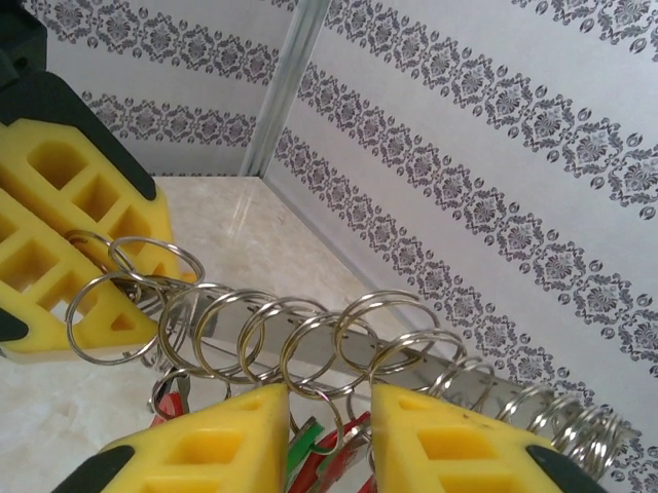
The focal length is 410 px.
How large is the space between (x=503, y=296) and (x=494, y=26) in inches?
14.40

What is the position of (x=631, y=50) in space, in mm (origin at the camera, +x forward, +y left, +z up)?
(442, -334, 221)

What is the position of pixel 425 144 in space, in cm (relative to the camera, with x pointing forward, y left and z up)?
(62.1, -14.7, 16.4)

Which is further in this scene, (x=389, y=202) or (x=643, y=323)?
(x=389, y=202)

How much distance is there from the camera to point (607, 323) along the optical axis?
483 mm

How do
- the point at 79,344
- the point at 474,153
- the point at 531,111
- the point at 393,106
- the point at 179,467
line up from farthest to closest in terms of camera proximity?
the point at 393,106 > the point at 474,153 > the point at 531,111 > the point at 79,344 > the point at 179,467

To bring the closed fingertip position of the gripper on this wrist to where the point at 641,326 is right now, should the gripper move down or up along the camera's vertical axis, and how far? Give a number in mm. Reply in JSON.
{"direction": "down", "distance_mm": 52}

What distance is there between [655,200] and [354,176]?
427 millimetres

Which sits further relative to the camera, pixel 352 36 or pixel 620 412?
pixel 352 36

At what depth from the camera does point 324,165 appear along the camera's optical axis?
0.763 metres

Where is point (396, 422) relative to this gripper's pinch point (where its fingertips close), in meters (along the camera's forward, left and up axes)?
(-0.023, -0.011, 0.005)

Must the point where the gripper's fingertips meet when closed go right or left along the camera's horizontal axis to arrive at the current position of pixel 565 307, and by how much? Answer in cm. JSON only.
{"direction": "right", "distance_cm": 30.1}

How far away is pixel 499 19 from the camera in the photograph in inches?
20.84

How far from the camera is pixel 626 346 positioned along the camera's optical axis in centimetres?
47.2

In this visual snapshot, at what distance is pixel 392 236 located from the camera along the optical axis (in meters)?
0.678

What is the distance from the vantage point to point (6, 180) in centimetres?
9.1

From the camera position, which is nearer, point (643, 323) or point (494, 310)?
point (643, 323)

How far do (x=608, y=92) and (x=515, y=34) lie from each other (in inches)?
5.49

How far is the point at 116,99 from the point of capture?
619 millimetres

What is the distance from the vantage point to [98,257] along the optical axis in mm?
106

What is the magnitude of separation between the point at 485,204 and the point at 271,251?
32.6cm

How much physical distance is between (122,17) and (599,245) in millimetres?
693

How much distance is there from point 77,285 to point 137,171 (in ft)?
0.112

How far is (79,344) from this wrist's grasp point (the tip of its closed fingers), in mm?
63

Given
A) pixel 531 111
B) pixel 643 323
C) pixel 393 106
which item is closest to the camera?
pixel 643 323

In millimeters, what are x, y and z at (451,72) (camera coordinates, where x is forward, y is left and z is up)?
(580, -177, 258)

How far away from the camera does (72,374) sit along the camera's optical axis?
36.2 centimetres
